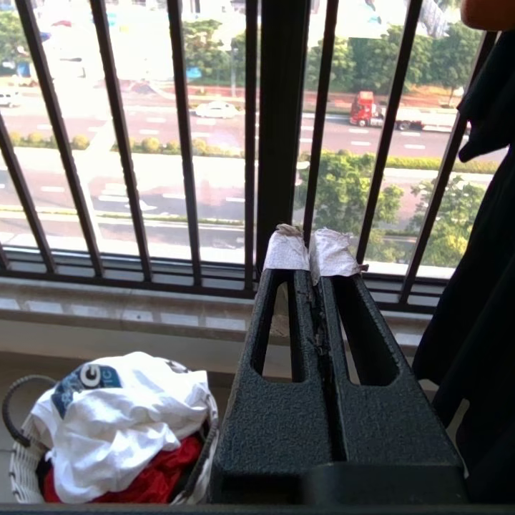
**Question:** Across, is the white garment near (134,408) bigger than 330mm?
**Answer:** no

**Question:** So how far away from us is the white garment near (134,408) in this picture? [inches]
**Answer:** 33.1in, roughly.

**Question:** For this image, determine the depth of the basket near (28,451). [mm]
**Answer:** I'd say 909mm.

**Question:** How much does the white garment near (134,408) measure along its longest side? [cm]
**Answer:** I'd put the white garment near (134,408) at 33.3cm.

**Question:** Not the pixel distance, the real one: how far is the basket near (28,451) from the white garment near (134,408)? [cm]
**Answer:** 25.9cm

